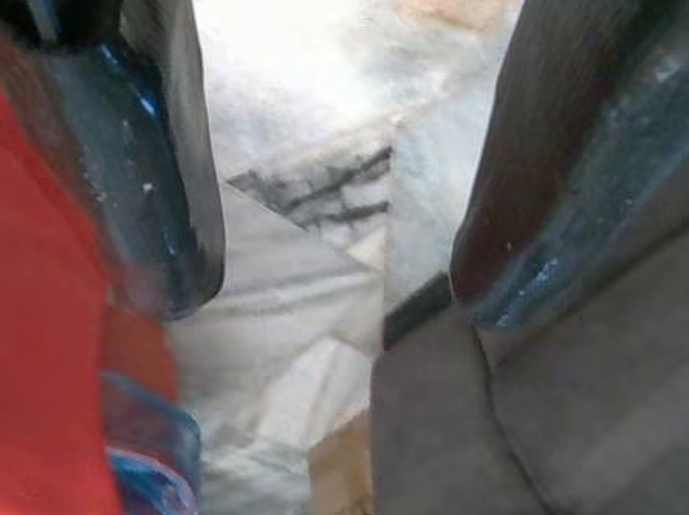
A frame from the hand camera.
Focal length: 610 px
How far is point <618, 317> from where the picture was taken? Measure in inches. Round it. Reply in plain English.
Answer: The z-distance from the camera to point <618, 317> is 24 inches.
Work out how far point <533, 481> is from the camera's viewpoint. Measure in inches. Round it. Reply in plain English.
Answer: The distance from the camera to point <533, 481> is 24 inches.
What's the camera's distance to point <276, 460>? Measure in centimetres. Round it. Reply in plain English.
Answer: The camera sees point <276, 460> at a depth of 117 centimetres.
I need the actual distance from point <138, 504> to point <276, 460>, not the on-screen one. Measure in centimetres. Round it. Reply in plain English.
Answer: The real-world distance between point <138, 504> and point <276, 460> is approximately 40 centimetres.
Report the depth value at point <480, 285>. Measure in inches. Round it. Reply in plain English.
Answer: The estimated depth of point <480, 285> from the camera is 4 inches.
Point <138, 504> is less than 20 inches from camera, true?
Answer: no
